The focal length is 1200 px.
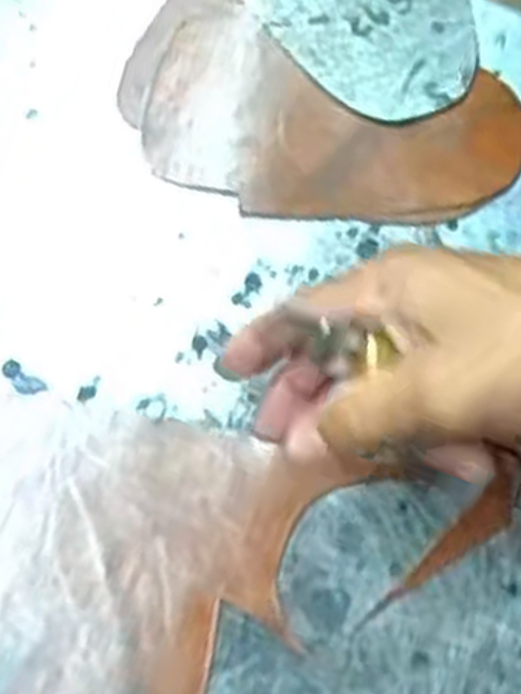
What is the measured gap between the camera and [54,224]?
496 millimetres

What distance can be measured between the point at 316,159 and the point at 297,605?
0.584 feet

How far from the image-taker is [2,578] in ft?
1.464

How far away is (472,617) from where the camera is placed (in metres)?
0.440

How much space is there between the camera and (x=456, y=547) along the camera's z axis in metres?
0.448

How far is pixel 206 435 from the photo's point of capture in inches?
18.26

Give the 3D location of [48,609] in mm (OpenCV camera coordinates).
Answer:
(-75, 92, 442)

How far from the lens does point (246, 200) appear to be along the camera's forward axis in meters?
0.495

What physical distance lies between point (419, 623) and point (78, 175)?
0.737 ft

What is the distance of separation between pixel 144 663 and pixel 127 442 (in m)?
0.079

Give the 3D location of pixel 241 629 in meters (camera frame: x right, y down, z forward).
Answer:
(-0.006, 0.099, 0.441)

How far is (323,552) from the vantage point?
45.0 cm

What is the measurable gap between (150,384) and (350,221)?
105mm

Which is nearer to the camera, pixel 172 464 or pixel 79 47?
pixel 172 464

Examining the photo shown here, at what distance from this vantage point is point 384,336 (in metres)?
0.393

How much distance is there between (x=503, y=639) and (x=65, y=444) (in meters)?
0.174

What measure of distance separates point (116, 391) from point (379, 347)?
122 millimetres

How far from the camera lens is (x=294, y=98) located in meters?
0.503

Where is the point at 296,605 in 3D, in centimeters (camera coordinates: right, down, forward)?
(1.3, 9.1, 44.4)
